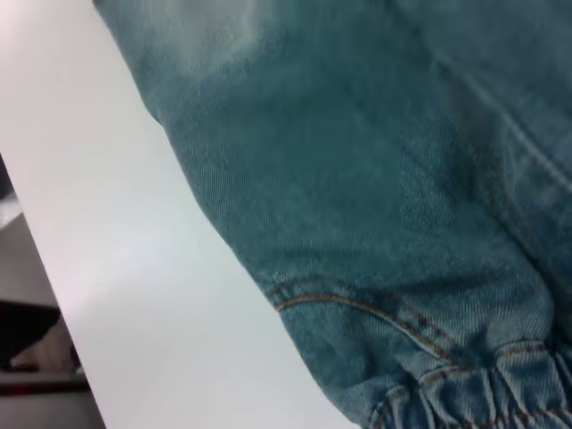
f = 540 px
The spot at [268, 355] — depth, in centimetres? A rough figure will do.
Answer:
Maybe 25 centimetres.
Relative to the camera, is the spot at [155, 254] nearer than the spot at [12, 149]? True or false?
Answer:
True
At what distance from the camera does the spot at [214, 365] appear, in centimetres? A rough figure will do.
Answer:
It's 26 centimetres away.
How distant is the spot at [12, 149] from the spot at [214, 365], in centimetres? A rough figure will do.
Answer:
It's about 21 centimetres.
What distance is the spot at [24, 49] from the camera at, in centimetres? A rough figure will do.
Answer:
Roughly 38 centimetres.
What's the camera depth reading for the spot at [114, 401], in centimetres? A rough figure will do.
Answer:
That's 28 centimetres.
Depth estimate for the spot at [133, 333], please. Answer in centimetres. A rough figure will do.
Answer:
It's roughly 28 centimetres from the lens.
